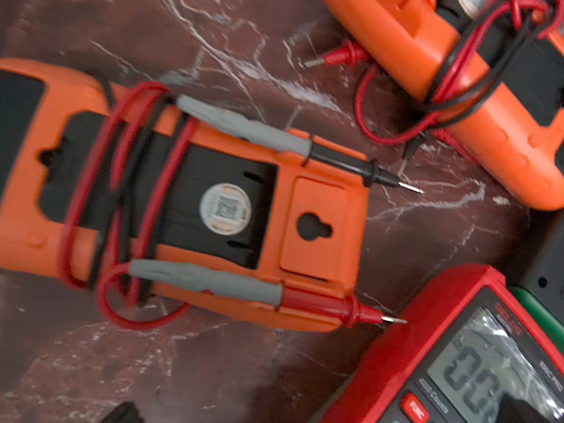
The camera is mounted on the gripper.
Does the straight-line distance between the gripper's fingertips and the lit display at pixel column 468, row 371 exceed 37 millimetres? Yes
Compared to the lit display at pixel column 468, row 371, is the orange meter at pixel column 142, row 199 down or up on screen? up
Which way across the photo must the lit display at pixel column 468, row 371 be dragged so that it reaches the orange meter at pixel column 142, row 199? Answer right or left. left
